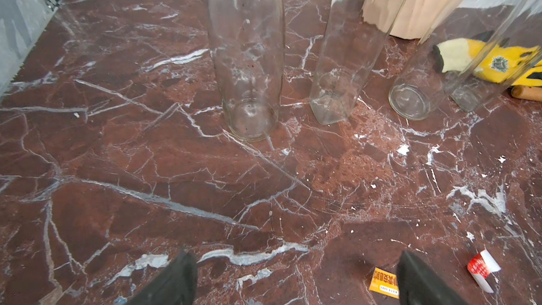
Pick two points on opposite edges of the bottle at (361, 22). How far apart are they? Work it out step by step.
True size ~ 6.4 cm
Edges: (329, 14), (390, 30)
Size in pixels = sqrt((390 - 329)**2 + (30 - 14)**2) = 63 px
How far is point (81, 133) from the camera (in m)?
0.297
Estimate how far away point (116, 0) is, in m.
0.435
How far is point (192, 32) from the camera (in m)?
0.416
